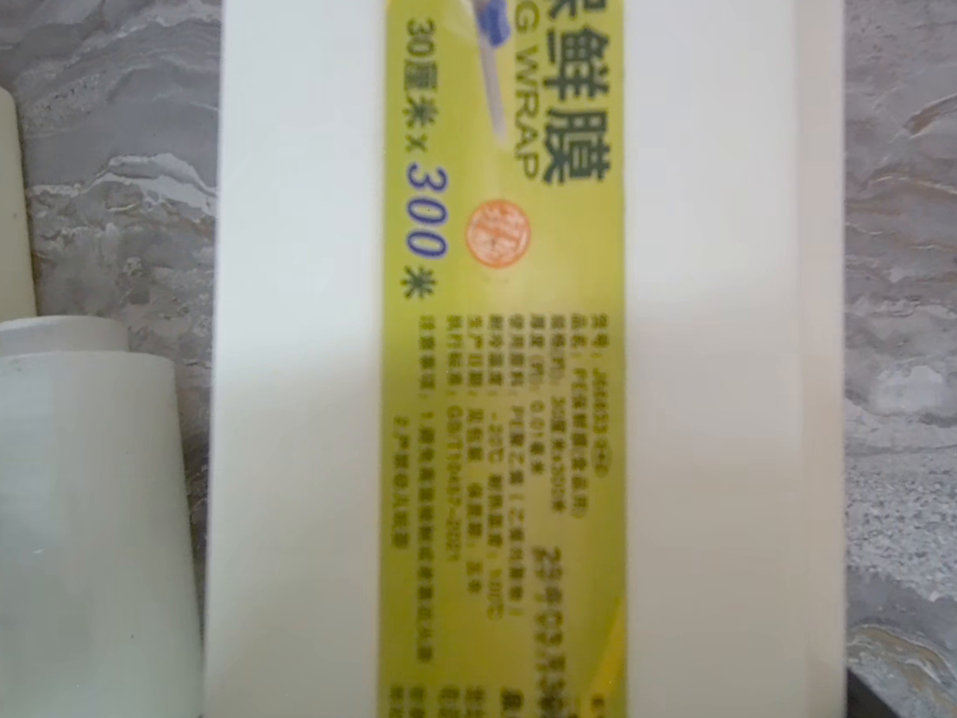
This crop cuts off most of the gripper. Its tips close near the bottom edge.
the translucent plastic wrap roll left-right offset from the gripper axis	left 159 mm
the translucent plastic wrap roll forward offset from fingertips along the tool axis	93 mm
